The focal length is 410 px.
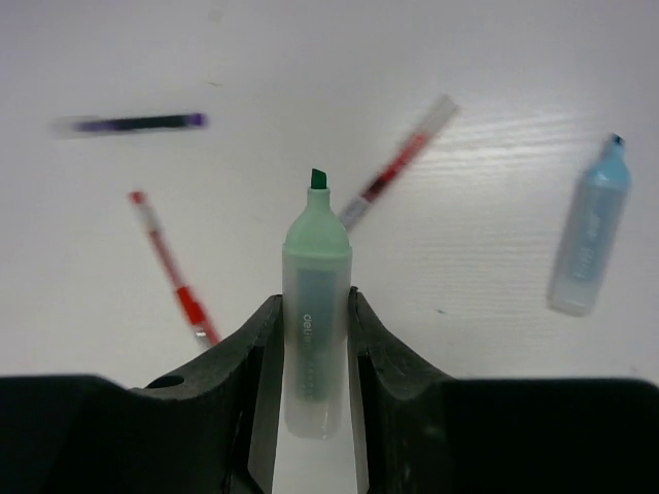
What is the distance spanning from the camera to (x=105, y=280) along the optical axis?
1.063 feet

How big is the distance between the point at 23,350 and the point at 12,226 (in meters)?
0.107

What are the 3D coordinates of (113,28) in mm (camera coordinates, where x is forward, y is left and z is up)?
(320, 173, 176)

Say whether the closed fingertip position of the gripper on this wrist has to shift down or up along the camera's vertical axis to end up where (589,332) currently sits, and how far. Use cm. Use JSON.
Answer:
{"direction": "down", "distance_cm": 3.0}

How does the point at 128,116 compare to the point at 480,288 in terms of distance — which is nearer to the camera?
the point at 480,288

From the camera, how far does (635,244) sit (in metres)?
0.234

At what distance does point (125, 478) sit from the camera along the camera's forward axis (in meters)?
0.040

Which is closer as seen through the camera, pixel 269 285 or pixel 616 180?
pixel 616 180

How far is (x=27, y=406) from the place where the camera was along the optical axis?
0.032 meters

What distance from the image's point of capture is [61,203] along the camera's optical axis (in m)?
0.334

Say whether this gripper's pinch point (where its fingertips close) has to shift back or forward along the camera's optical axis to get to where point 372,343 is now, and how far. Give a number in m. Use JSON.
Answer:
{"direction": "back", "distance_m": 0.054}

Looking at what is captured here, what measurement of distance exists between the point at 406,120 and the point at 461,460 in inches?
10.15

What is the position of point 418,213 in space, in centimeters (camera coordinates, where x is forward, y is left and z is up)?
(26.4, -5.6, 2.4)

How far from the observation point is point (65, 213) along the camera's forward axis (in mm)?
333

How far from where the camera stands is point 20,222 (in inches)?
13.57

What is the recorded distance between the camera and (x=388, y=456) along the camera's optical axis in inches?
2.28

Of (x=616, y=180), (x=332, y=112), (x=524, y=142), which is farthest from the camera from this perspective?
(x=332, y=112)

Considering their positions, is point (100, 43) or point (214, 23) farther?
point (100, 43)

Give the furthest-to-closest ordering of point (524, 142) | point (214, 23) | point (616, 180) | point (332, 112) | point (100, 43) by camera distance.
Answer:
point (100, 43)
point (214, 23)
point (332, 112)
point (524, 142)
point (616, 180)

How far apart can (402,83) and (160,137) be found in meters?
0.185

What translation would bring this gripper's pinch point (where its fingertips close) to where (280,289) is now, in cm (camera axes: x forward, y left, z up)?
(13.9, 3.1, -0.9)

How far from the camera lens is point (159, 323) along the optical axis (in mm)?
312

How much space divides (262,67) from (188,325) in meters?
0.197

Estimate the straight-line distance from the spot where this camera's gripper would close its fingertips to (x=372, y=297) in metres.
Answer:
0.128

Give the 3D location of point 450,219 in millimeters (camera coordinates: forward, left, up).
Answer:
(259, -76, 19)

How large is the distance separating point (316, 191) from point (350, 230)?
0.146 metres

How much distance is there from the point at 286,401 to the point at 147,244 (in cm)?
21.2
